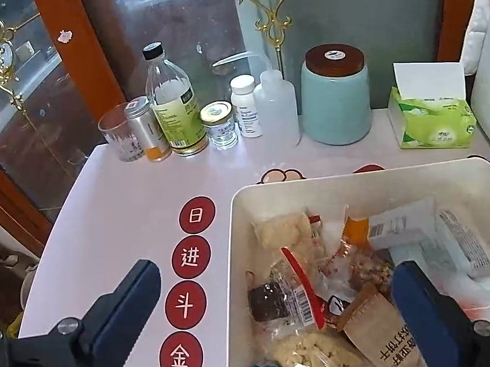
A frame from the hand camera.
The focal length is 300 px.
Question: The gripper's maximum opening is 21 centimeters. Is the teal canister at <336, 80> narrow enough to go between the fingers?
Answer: yep

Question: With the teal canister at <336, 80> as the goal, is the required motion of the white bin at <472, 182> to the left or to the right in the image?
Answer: left

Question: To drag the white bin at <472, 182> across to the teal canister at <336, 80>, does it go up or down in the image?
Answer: up

